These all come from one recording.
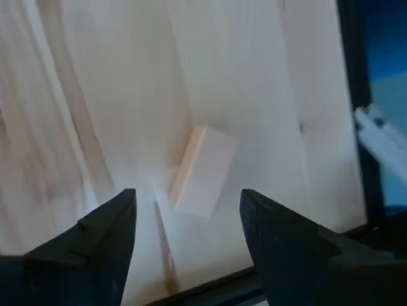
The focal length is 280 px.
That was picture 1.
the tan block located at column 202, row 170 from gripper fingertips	5 in.
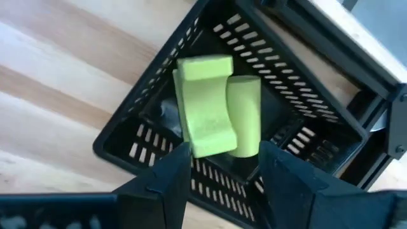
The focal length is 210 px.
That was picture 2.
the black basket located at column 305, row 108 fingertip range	4 in.
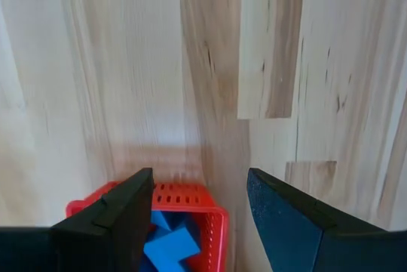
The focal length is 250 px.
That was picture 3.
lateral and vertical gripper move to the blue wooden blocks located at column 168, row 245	Left: 1 in, down: 4 in.
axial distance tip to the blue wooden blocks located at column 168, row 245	3 in.
